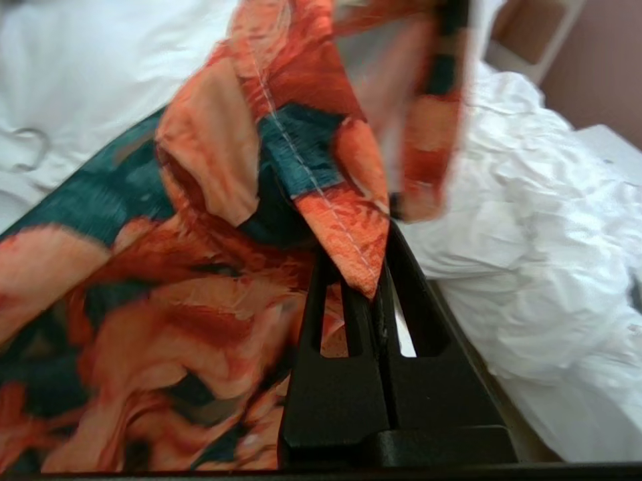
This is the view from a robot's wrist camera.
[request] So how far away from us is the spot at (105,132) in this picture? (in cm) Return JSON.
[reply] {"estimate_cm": 84.2}
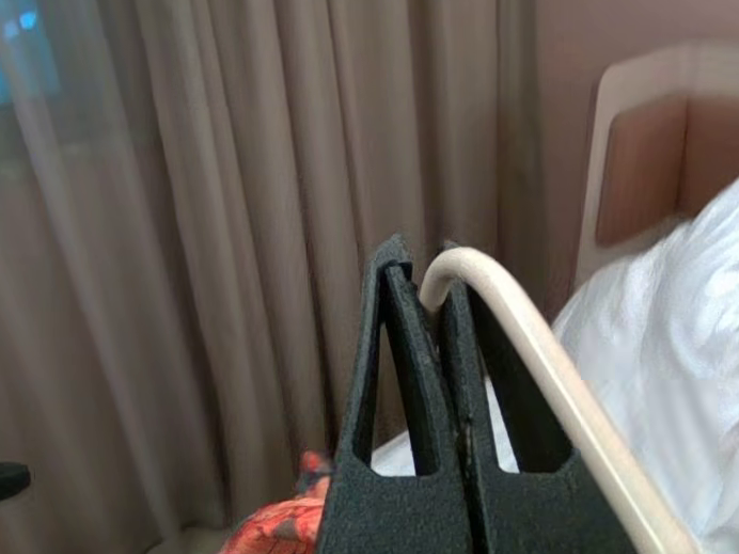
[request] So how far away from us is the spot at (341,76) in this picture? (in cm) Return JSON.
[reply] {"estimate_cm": 166.0}
